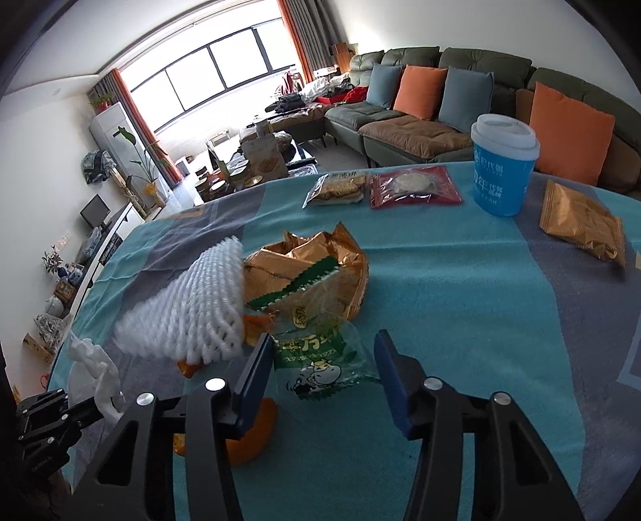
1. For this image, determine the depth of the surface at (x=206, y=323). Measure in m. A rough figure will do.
0.13 metres
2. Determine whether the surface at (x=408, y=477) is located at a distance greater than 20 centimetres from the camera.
no
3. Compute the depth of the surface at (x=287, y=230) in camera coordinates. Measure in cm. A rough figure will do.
22 centimetres
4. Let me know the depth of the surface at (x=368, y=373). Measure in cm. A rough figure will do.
10 centimetres
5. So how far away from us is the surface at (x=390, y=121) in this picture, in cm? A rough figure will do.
127 centimetres
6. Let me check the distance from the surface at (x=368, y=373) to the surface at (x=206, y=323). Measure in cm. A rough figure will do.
9 centimetres
